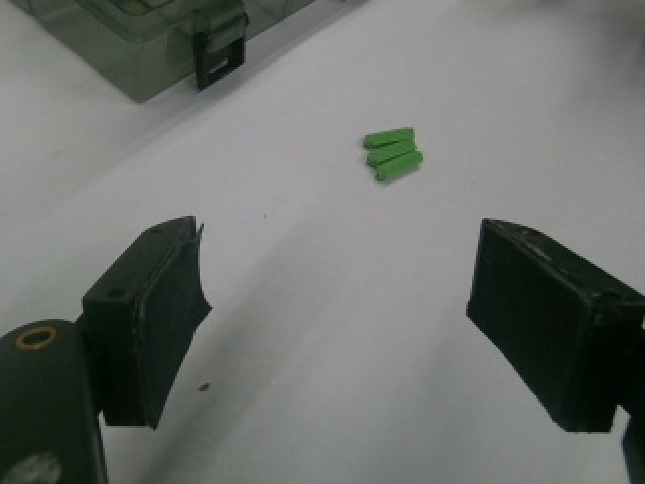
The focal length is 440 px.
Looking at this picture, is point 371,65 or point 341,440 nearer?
point 341,440

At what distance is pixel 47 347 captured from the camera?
0.207ft

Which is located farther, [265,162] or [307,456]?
[265,162]

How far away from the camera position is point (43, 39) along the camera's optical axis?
17.6cm

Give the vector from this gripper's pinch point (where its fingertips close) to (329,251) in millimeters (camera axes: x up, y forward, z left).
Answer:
(-1, 54, 0)

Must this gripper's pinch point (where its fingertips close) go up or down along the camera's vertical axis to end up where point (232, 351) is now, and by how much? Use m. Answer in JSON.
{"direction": "down", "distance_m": 0.033}

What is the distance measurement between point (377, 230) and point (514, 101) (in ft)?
0.423

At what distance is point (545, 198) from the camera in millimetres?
214

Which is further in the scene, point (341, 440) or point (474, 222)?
point (474, 222)

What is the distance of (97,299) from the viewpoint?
0.067 metres

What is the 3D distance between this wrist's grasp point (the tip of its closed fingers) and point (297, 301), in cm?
4.6

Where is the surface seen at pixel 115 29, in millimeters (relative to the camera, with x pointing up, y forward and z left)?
(71, 142, 69)

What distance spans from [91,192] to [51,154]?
22 mm

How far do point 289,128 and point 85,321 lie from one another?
139mm

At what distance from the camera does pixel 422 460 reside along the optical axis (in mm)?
139

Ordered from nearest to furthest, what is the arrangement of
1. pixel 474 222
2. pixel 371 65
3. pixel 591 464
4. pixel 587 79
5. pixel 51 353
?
1. pixel 51 353
2. pixel 591 464
3. pixel 474 222
4. pixel 371 65
5. pixel 587 79

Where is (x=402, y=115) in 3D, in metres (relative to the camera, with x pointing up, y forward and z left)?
(0.061, 0.214, -0.038)

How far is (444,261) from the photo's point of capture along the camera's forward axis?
179 mm

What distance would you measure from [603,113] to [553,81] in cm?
3.3

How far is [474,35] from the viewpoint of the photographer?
0.877 ft

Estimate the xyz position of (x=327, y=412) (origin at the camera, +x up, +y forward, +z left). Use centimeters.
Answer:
(-5.4, 13.8, -0.1)

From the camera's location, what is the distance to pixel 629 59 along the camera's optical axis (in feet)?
0.985

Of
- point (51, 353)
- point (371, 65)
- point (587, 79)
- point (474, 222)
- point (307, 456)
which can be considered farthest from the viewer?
point (587, 79)

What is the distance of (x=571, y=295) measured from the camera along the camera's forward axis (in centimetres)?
6.6

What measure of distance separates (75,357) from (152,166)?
0.374ft

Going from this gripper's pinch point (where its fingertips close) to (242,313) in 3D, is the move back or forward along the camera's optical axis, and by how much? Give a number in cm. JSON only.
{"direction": "forward", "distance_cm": 3.3}

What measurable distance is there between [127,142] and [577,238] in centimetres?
19.9
